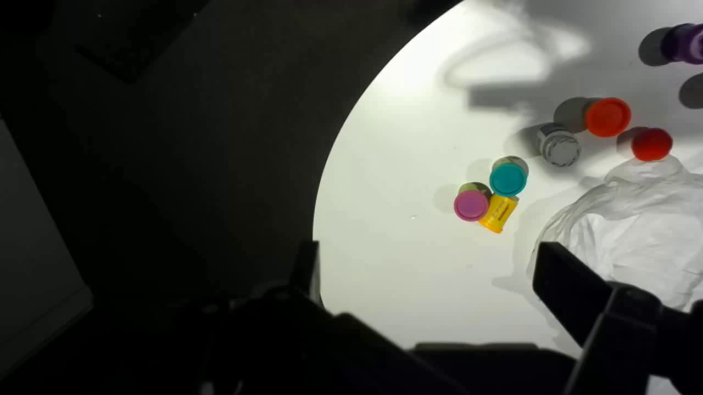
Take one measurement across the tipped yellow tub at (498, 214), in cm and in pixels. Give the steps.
Actual size ≈ 5.7 cm
Opposite edges: (487, 229), (506, 197)
Apparent size = √((506 - 487)² + (229 - 197)²) = 37 px
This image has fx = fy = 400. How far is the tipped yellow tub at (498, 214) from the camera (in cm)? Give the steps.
Depth = focal length × actual size / apparent size = 400 × 5.7 / 37 = 61.6 cm
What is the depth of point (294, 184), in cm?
166.2
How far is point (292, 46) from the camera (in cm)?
143.8
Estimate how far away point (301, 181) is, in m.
1.649
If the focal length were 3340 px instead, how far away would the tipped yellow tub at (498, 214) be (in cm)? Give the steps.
Depth = focal length × actual size / apparent size = 3340 × 5.7 / 37 = 514.5 cm
